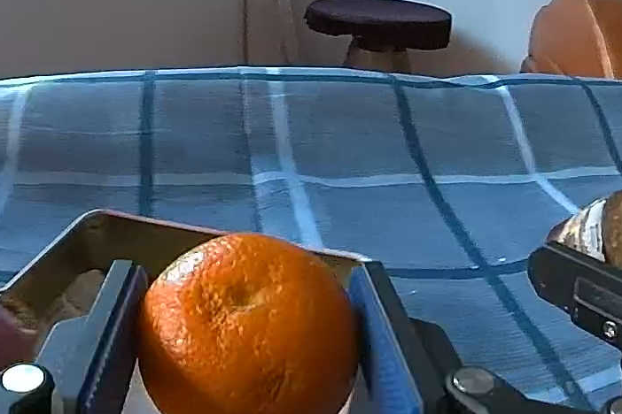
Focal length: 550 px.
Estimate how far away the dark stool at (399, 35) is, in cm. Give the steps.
True size ≈ 57.6 cm
Edge pixels: (308, 26), (449, 41)
Size in pixels = √((449 − 308)² + (41 − 26)²) = 142 px
Depth = focal length × true size ÷ size in pixels = 550 × 57.6 ÷ 142 = 223.1 cm
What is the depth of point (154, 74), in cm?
45.0
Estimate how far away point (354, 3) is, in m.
2.316
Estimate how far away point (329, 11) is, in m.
2.127
